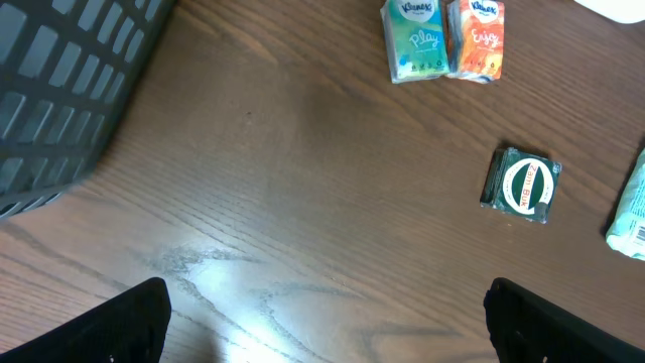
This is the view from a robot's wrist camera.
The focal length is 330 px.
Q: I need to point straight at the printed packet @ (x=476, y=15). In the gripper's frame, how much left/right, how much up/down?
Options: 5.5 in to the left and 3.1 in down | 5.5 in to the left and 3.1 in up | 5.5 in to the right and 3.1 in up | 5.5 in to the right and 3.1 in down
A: 5.5 in to the right and 3.1 in up
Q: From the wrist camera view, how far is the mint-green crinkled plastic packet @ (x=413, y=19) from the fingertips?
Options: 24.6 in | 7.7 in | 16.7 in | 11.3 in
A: 11.3 in
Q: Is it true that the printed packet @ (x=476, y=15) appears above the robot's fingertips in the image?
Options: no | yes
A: yes
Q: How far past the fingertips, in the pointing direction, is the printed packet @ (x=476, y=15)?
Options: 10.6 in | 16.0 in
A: 10.6 in
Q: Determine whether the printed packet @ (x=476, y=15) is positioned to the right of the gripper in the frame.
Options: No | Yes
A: Yes
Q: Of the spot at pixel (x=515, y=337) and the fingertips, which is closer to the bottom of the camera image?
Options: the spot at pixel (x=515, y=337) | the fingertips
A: the spot at pixel (x=515, y=337)
